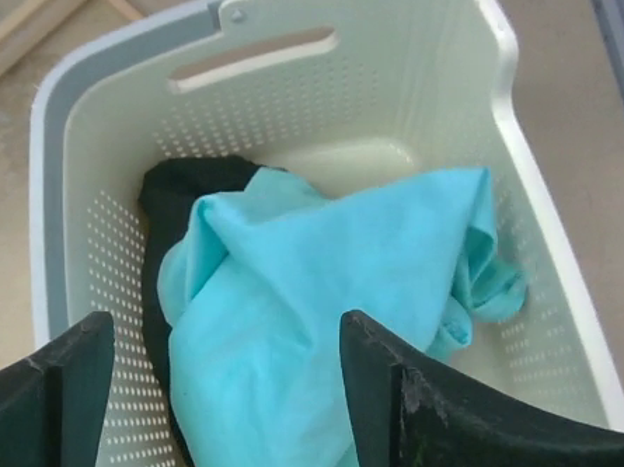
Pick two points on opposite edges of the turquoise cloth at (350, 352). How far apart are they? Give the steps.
True size ~ 22.4 cm
Edge pixels: (175, 411), (523, 296)
Size in pixels = sqrt((523 - 175)**2 + (411 - 296)**2) = 367 px
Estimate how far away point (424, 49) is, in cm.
34.8
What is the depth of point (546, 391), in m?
0.324
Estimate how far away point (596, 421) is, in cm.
26.6
